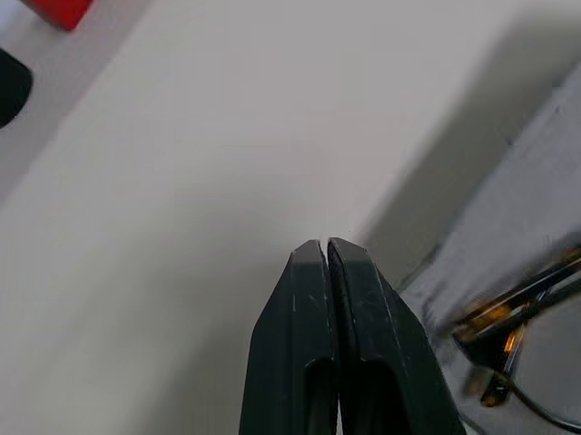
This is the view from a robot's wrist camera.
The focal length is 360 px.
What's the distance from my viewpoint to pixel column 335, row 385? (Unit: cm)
6.1 cm, roughly.
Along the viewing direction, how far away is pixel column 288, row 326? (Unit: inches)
Maybe 2.5 in.
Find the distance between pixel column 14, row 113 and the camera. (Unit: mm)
Estimated at 293 mm.
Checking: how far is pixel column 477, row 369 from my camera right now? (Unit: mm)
Its depth is about 113 mm.
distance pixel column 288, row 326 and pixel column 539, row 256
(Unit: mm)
Around 91 mm.
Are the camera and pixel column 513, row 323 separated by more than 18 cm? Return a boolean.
false
